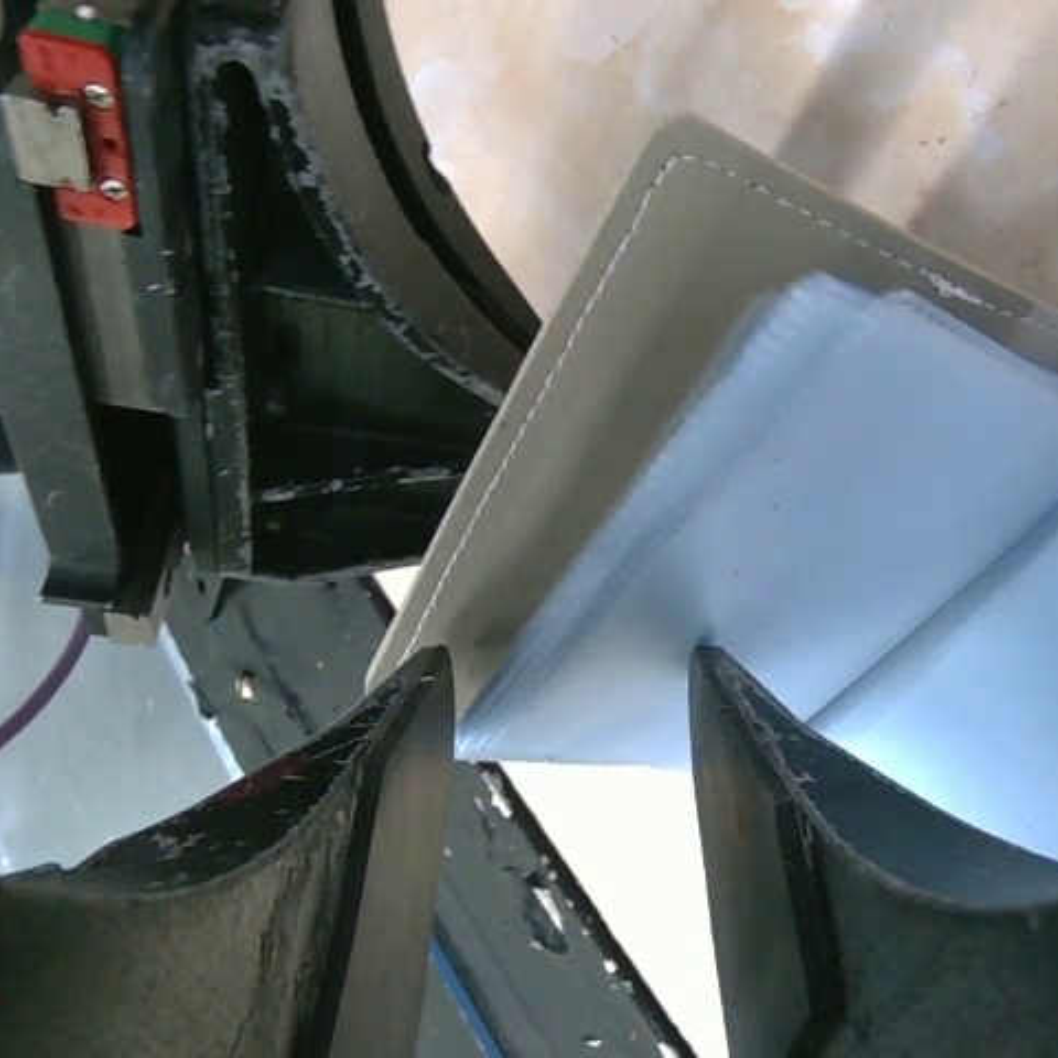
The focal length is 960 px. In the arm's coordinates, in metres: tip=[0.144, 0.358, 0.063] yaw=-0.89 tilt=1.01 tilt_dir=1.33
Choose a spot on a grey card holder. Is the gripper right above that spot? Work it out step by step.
Grey card holder: pixel (834, 472)
Where the gripper would land: (572, 667)
Error right in the image ≈ 0.037 m
Error up in the image ≈ 0.032 m
Image right, in the arm's axes = (cos(yaw), sin(yaw)) = (cos(-0.89), sin(-0.89)) = (0.629, -0.777)
Image up, in the arm's axes = (-sin(yaw), cos(yaw)) = (0.777, 0.629)
Move = error right · image right + error up · image up = 0.037 · (0.629, -0.777) + 0.032 · (0.777, 0.629) = (0.048, -0.009) m
New position = tip + move = (0.144, 0.358) + (0.048, -0.009) = (0.192, 0.349) m
Distance to move = √(0.048² + (-0.009)²) = 0.049 m
Lined up (within 0.02 m)? 0.049 ≥ 0.02, so no
